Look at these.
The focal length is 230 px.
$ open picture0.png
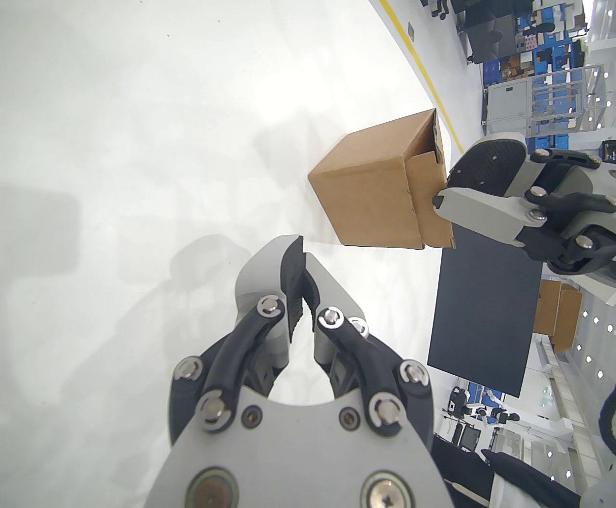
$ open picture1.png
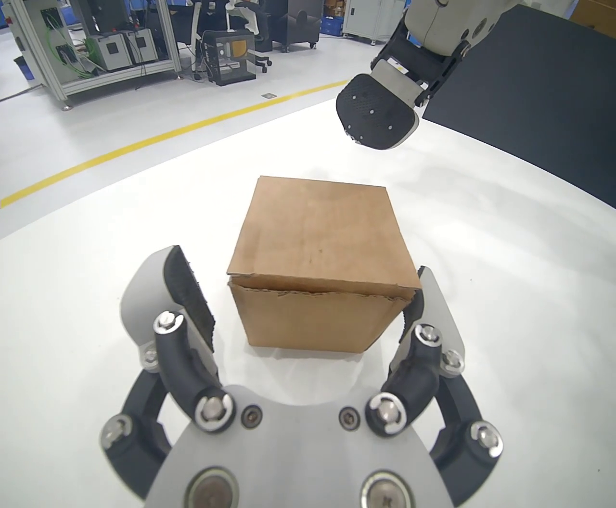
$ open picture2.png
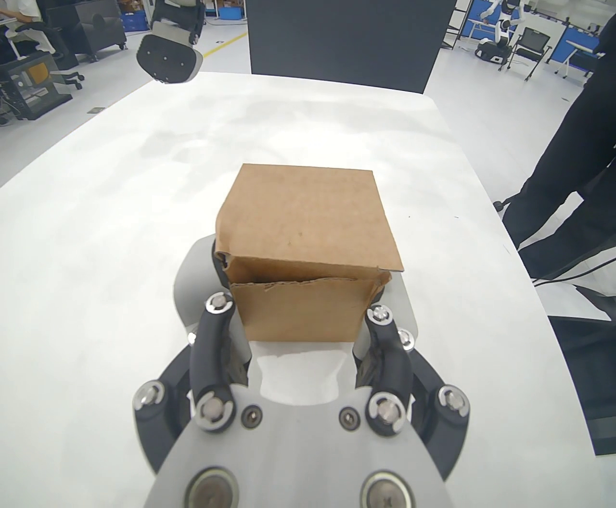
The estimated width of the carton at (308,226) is 7.7cm.
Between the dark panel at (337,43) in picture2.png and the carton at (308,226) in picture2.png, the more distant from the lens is the dark panel.
